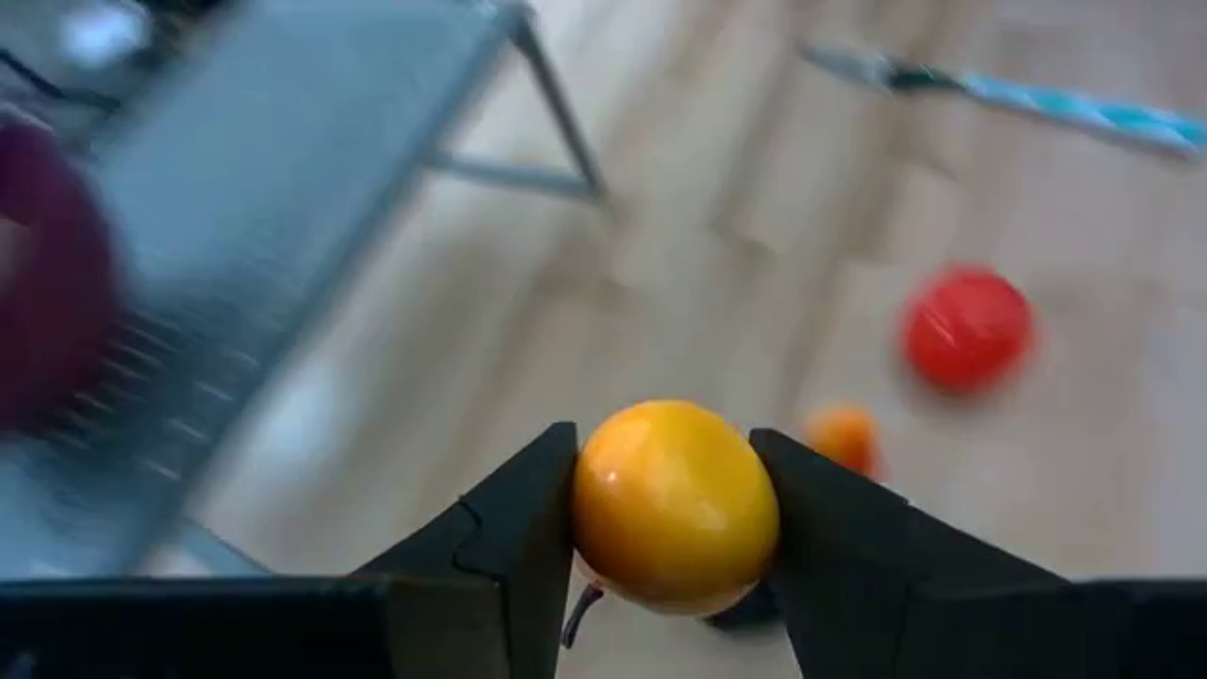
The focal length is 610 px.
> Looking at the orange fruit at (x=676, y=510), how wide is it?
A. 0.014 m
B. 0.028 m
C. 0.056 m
B
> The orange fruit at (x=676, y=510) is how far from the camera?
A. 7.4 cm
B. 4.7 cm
A
